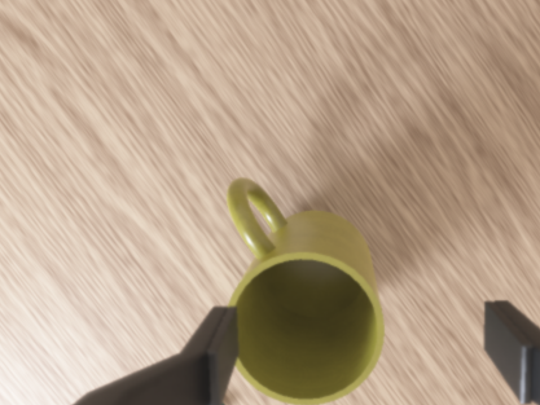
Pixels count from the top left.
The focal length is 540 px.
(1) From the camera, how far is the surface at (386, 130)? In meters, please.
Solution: It's roughly 0.314 m from the lens.
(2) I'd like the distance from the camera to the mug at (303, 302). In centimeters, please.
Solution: It's roughly 33.4 cm from the lens.
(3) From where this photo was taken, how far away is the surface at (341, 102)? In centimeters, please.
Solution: The depth is 31.5 cm.
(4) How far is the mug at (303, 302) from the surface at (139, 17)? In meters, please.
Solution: Straight line: 0.198 m.
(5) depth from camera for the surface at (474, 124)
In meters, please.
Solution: Its depth is about 0.307 m.
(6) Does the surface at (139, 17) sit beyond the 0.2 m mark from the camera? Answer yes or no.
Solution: Yes.
